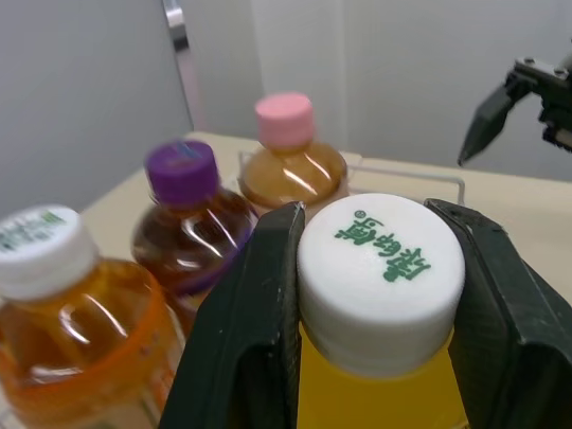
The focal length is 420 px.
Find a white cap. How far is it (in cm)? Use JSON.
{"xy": [382, 269], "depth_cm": 7.4}
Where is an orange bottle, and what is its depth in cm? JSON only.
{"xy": [88, 344], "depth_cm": 14.8}
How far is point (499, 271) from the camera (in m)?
0.07
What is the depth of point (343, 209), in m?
0.09
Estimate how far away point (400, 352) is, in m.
0.07
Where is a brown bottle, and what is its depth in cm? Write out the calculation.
Pixel: (192, 235)
Endpoints: (141, 263), (240, 197)
Apparent size = √((240 − 141)² + (263 − 197)²) = 119 px
True size ≈ 5.5 cm
Depth = focal length × true size ÷ apparent size = 420 × 5.5 ÷ 119 = 19.4 cm
